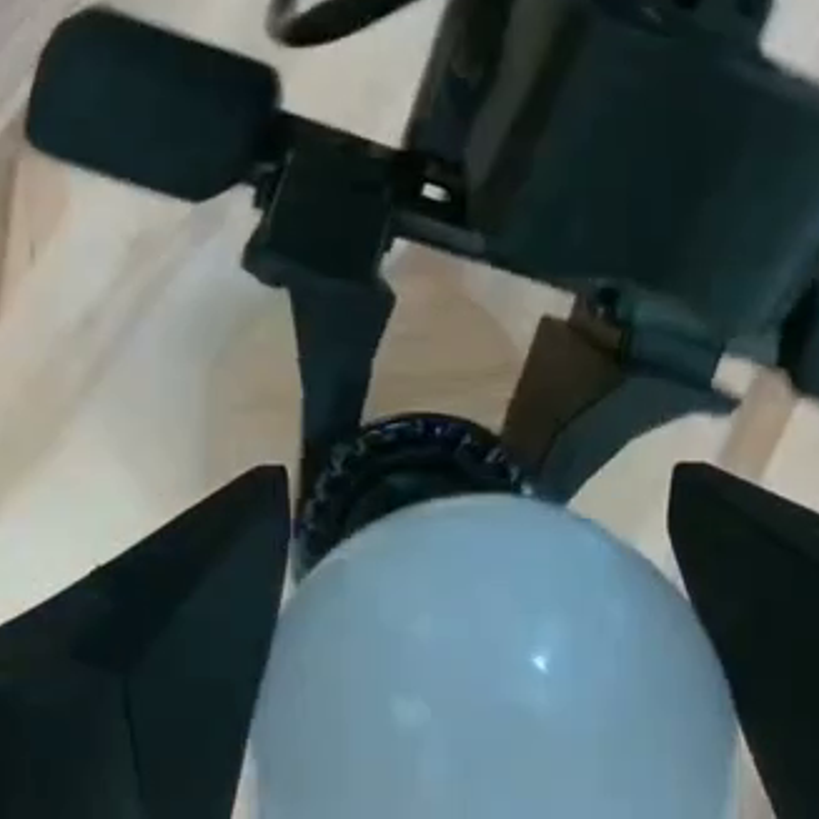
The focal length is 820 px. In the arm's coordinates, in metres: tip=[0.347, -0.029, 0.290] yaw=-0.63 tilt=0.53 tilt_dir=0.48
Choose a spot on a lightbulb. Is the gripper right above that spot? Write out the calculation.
Lightbulb: at (497, 657)
Where the gripper would land: (400, 488)
Error right in the image ≈ -0.009 m (measured parallel to the ground, though from here the point appears right of the landing spot)
Error up in the image ≈ -0.014 m
Image right, in the arm's axes = (cos(yaw), sin(yaw)) = (cos(-0.63), sin(-0.63)) = (0.808, -0.589)
Image up, in the arm's axes = (-sin(yaw), cos(yaw)) = (0.589, 0.808)
Move = error right × image right + error up × image up = -0.009 × (0.808, -0.589) + (-0.014) × (0.589, 0.808) = (-0.016, -0.006) m
New position = tip + move = (0.347, -0.029) + (-0.016, -0.006) = (0.331, -0.035) m
Length of the move = √((-0.016)² + (-0.006)²) = 0.017 m
Lined up (within 0.02 m)? 0.017 < 0.02, so yes
